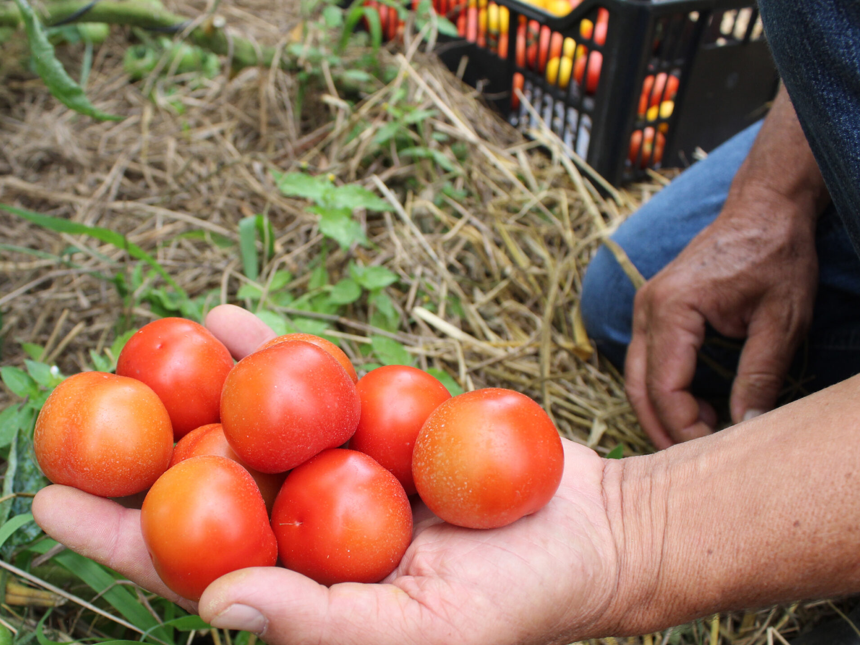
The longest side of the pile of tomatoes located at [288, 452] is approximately 6.6 inches.
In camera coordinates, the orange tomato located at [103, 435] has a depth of 10.7 inches.
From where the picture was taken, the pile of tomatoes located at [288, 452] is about 10.8 inches away.
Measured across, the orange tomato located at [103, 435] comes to 1.7 inches.
